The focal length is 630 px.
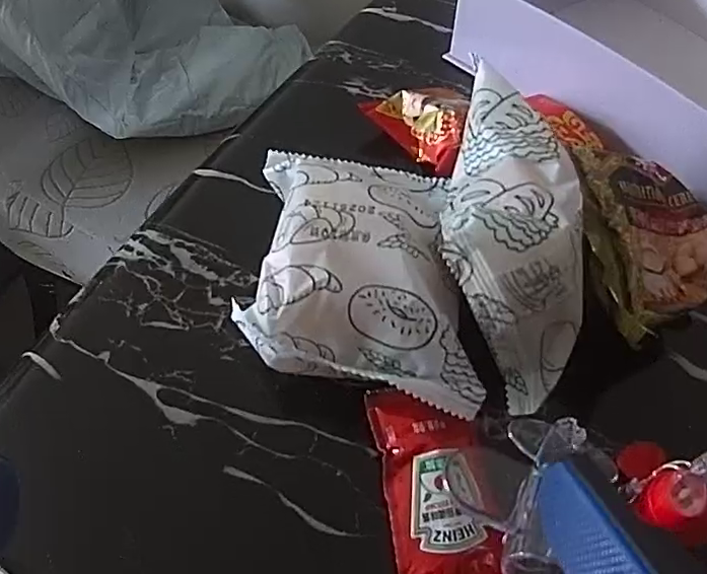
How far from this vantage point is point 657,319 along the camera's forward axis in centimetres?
21.2

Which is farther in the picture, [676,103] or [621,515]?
[676,103]

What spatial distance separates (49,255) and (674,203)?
2.062 ft

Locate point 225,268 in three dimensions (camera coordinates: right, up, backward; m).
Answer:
(-0.052, 0.008, -0.250)

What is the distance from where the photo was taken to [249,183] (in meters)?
0.28

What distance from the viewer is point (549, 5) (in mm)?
389

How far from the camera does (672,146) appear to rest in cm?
26.8

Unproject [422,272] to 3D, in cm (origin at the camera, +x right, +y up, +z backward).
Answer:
(2.2, 0.5, -20.1)

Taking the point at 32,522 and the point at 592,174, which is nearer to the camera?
the point at 32,522

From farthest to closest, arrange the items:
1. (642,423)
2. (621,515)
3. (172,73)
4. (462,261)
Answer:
(172,73) > (642,423) > (462,261) > (621,515)

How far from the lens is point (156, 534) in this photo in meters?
0.18

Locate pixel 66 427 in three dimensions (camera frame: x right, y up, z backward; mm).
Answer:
(-101, -51, -202)

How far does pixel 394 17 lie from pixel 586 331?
0.823ft

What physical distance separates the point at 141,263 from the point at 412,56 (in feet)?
0.68

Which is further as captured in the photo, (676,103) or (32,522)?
(676,103)

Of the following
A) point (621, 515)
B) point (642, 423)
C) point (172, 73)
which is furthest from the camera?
point (172, 73)

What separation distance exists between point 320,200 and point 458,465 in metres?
0.10

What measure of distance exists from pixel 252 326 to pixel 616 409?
139 millimetres

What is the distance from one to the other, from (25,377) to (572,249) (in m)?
0.20

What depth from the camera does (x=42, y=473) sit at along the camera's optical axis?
191 mm

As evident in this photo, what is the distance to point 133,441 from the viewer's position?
0.660 feet

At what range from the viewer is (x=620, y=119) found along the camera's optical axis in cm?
28.4

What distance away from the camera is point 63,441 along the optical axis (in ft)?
0.65
